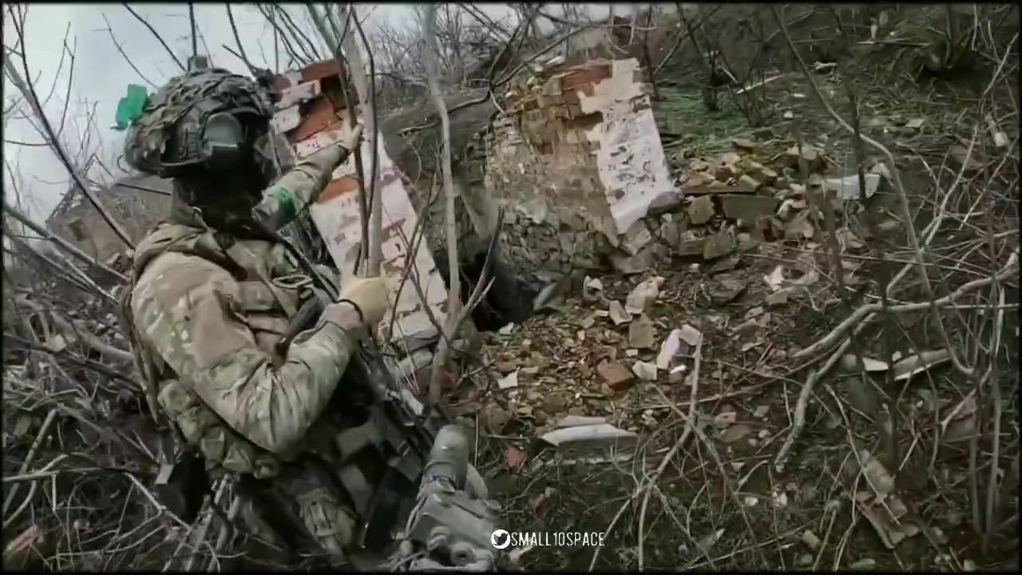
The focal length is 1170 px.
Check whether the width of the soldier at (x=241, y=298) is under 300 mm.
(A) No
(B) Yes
(A) No
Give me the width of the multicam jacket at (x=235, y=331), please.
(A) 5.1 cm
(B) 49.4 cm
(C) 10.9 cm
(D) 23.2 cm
(B) 49.4 cm
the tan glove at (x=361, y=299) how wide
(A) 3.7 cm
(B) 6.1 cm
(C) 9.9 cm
(C) 9.9 cm
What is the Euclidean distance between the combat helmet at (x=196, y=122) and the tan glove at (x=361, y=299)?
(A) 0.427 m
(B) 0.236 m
(A) 0.427 m
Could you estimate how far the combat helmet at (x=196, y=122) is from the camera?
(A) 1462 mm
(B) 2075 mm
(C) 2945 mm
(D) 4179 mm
(B) 2075 mm
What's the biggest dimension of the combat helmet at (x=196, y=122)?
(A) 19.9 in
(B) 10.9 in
(B) 10.9 in
